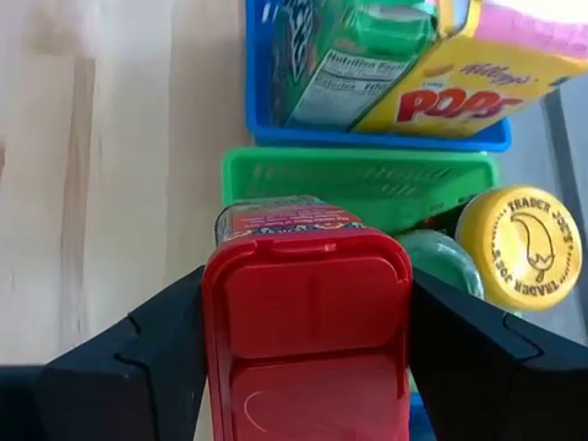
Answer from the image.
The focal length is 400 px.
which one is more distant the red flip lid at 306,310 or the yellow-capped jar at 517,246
The yellow-capped jar.
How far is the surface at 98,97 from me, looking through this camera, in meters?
0.231 m.
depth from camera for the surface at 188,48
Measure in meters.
0.253 m.
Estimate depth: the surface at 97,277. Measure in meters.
0.213 m.
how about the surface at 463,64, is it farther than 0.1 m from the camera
Yes.
